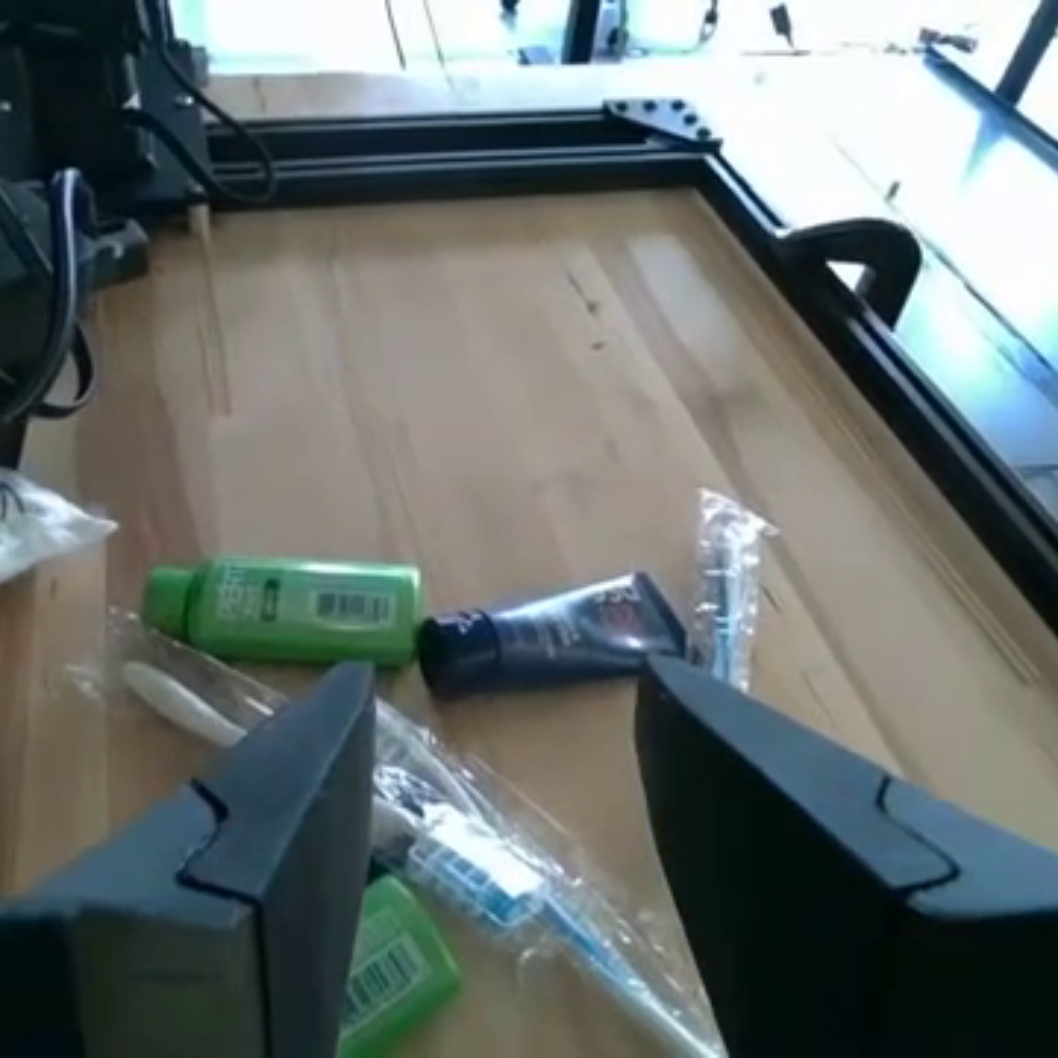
Width across the green bottle, please. In centimetres, please. Leave out the unit.
=> 3.6
Give me the depth of the dark blue tube. In centimetres, please. Leave out the unit.
=> 33.5
The green bottle — real length? In centimetres, please. Leave out the unit.
=> 9.7
